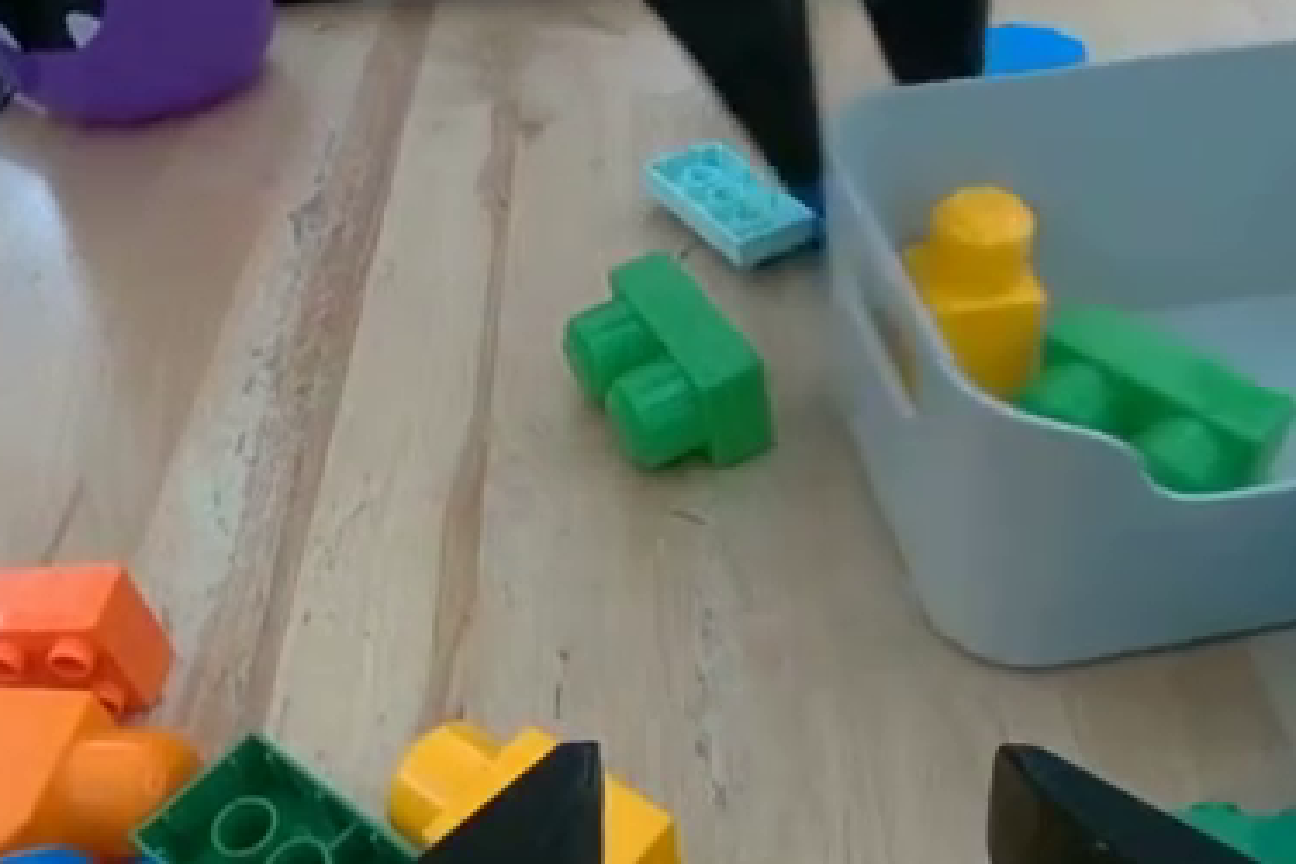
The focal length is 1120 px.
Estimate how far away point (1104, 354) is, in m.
0.287
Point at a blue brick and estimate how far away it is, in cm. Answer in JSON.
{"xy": [713, 191], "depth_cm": 39.1}
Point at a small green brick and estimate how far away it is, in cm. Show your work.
Location: (1204, 423)
Endpoints: (1043, 347), (1271, 464)
Size in pixels = √((1271 - 1043)² + (464 - 347)²) = 256 px
Physical size ≈ 6.4 cm
Distance from the camera = focal length × physical size / size in pixels = 1120 × 6.4 / 256 = 28.0 cm
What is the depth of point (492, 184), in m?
0.424
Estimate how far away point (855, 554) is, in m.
0.293
